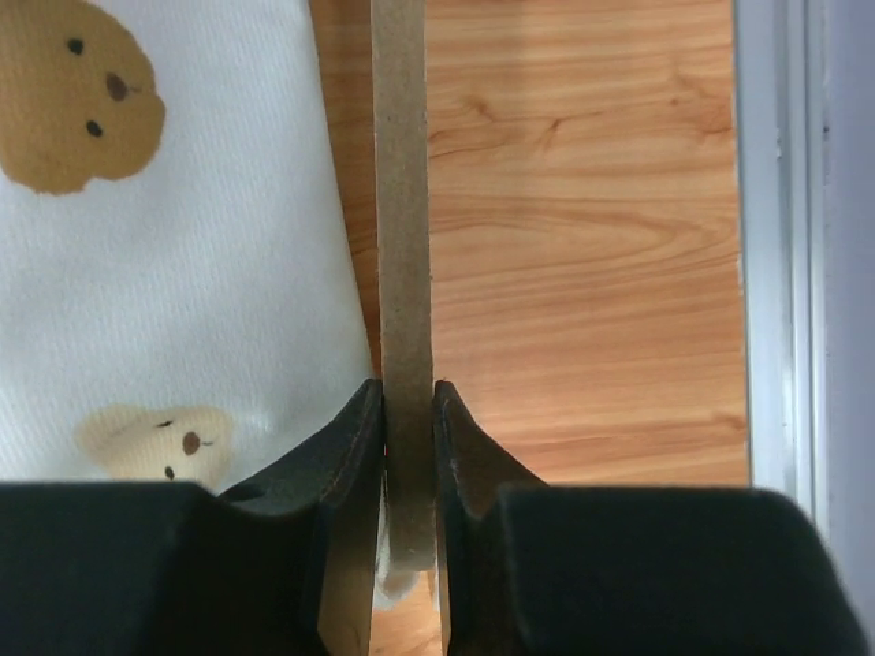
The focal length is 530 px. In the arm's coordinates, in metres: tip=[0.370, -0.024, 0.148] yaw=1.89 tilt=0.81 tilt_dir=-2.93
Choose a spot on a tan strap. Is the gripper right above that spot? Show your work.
Tan strap: at (414, 334)
Where the gripper would land: (410, 393)
Offset right in the image ≈ 0.000 m
Offset up in the image ≈ 0.019 m
Image right, in the arm's axes = (cos(yaw), sin(yaw)) = (cos(1.89), sin(1.89)) = (-0.314, 0.949)
Image up, in the arm's axes = (-sin(yaw), cos(yaw)) = (-0.949, -0.314)
Move = offset right × image right + offset up × image up = 0.000 × (-0.314, 0.949) + 0.019 × (-0.949, -0.314) = (-0.018, -0.006) m
New position = tip + move = (0.370, -0.024) + (-0.018, -0.006) = (0.352, -0.030) m
Distance to move = √((-0.018)² + (-0.006)²) = 0.019 m
Lined up (within 0.02 m)? 0.019 < 0.02, so yes
